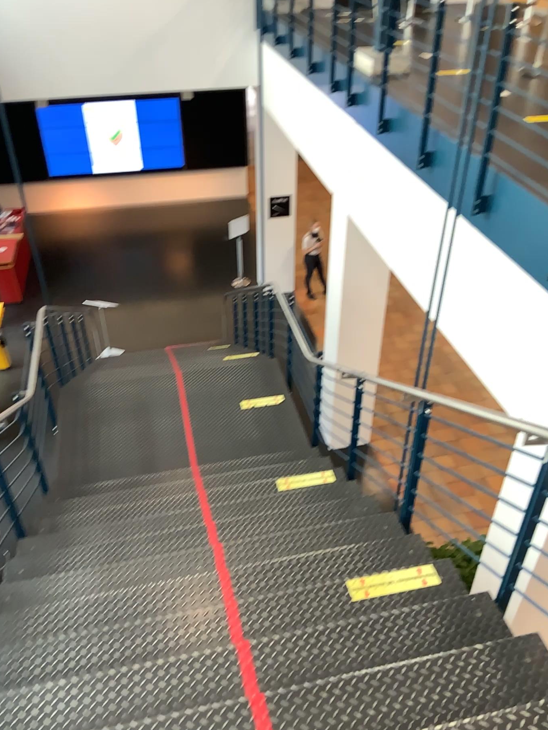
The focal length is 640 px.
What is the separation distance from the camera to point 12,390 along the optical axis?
3838 millimetres

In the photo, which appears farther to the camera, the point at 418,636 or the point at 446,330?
the point at 446,330

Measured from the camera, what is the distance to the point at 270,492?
4.25 m

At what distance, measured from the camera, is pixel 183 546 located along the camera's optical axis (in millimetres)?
3516

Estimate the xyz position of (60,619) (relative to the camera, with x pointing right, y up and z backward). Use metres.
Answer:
(-0.95, -1.13, -2.86)

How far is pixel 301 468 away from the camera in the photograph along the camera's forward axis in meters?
4.79

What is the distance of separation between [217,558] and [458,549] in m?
1.12

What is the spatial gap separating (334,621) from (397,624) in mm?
247

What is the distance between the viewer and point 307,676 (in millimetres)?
2204

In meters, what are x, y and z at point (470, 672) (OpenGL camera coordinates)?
(0.65, -1.03, -2.14)

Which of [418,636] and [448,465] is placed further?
[448,465]

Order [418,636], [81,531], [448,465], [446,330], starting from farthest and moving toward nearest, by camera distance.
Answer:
1. [446,330]
2. [81,531]
3. [448,465]
4. [418,636]

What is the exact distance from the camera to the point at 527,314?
12.5 ft

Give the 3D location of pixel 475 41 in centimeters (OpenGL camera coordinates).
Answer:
(76, 122, -238)

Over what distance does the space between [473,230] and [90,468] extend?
331 cm

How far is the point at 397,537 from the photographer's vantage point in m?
3.32

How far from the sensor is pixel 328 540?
338 centimetres

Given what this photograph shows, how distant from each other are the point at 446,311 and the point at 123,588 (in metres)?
3.03

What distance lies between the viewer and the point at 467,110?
8.10 feet

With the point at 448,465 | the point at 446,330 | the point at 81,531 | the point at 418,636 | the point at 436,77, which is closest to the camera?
the point at 418,636

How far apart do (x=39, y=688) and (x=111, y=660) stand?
0.27 m

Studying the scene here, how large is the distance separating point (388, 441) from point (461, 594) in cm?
150
